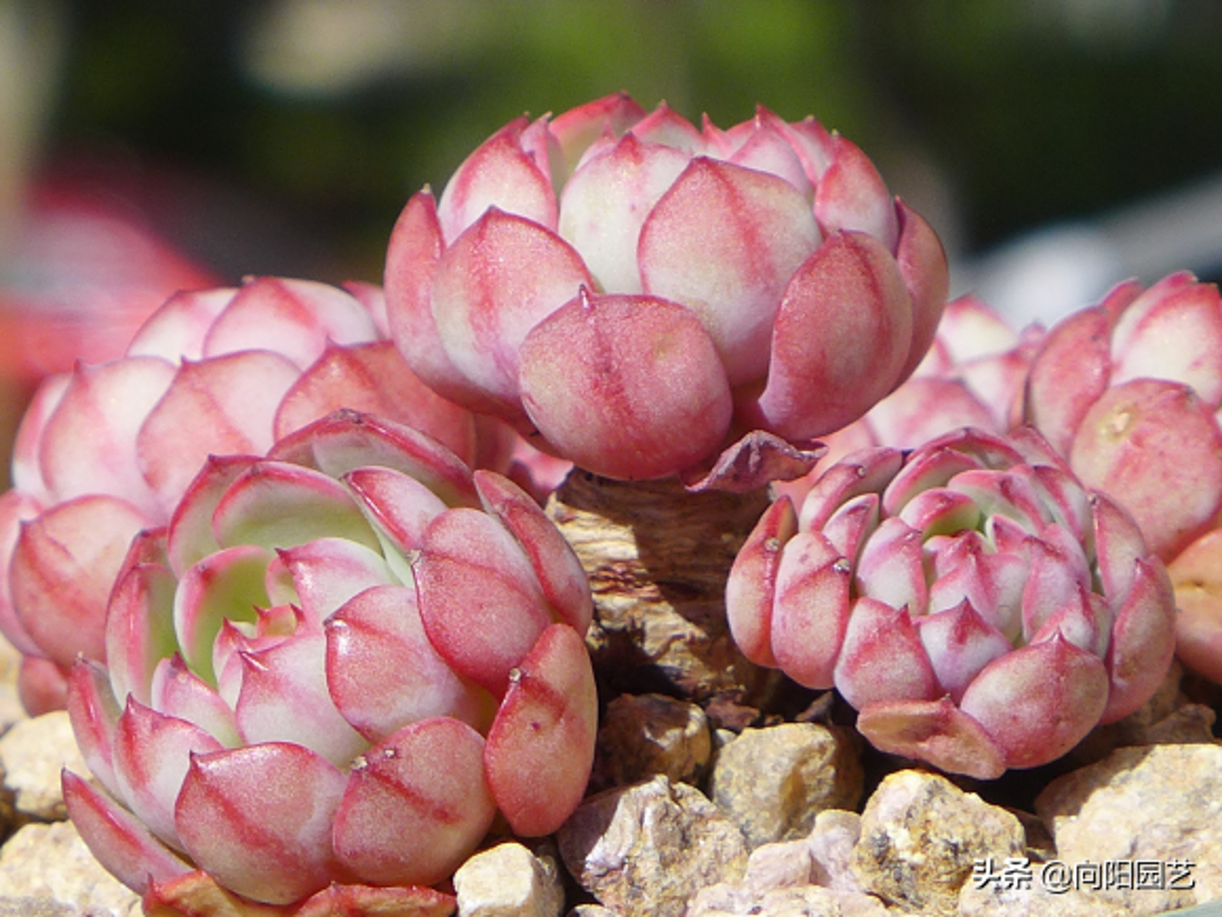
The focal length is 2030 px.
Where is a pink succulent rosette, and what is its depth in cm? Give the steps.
Location: (664, 285)
Edges: (386, 285), (942, 285)
Span in pixels = 942 - 386 = 556 px
True span ≈ 3.3 cm
Distance from the camera = focal length × true span / span in pixels = 2030 × 3.3 / 556 = 12.0 cm
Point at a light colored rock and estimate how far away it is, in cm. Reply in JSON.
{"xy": [786, 778], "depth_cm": 12.8}
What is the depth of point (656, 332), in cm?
11.6
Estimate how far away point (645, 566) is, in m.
0.134
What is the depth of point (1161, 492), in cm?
13.3
